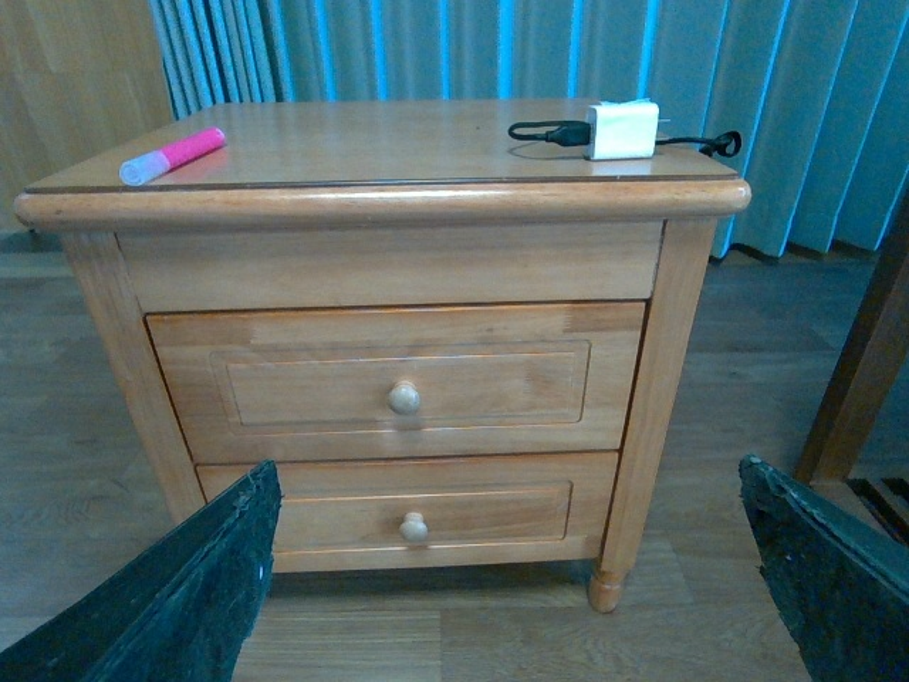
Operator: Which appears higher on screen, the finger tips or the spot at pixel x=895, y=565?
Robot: The finger tips are higher in the camera image.
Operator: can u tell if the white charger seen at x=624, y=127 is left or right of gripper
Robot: Should be right.
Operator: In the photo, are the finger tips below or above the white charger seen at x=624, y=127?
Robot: In the photo, the finger tips are below the white charger seen at x=624, y=127.
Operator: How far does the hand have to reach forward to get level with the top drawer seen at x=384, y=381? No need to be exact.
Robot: Estimated 30 cm.
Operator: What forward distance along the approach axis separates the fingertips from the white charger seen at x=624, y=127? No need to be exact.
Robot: 36 cm.
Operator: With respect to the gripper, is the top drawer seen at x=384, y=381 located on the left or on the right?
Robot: I'd say left.
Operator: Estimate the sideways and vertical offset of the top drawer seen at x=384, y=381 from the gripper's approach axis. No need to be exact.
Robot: You'd move 7 cm left and 18 cm down.
